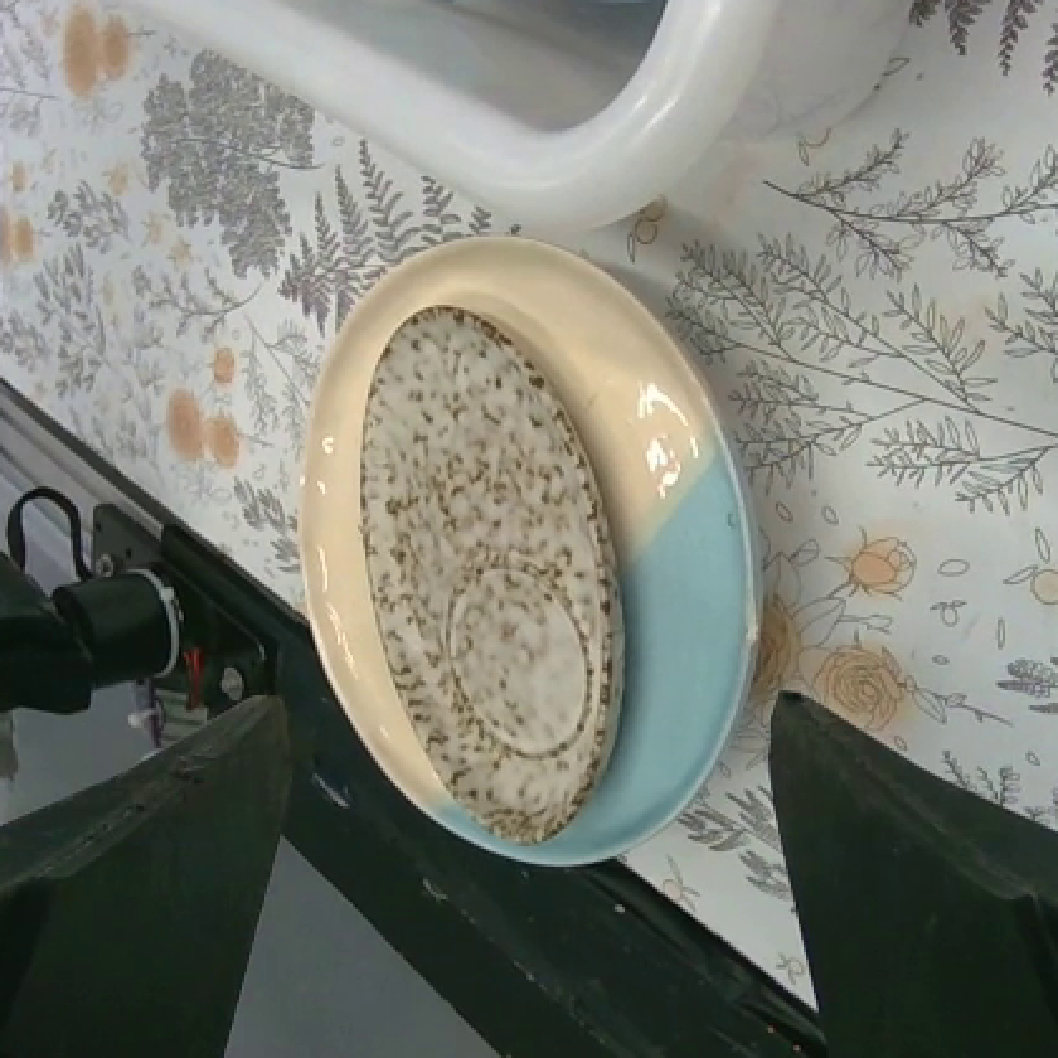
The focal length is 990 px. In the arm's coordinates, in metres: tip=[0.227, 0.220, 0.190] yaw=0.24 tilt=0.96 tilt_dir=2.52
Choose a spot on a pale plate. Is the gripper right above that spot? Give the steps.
Pale plate: at (633, 396)
Where the gripper would land: (961, 566)
Gap right in the picture ≈ -0.077 m
Gap up in the picture ≈ 0.047 m
Picture right, in the arm's axes = (cos(yaw), sin(yaw)) = (cos(0.24), sin(0.24)) = (0.971, 0.238)
Picture up, in the arm's axes = (-sin(yaw), cos(yaw)) = (-0.238, 0.971)
Move = gap right * picture right + gap up * picture up = -0.077 * (0.971, 0.238) + 0.047 * (-0.238, 0.971) = (-0.086, 0.027) m
Goal = tip + move = (0.227, 0.220) + (-0.086, 0.027) = (0.141, 0.247) m
Length of the move = sqrt((-0.086)^2 + 0.027^2) = 0.090 m
Lined up (within 0.02 m)? 0.090 >= 0.02, so no
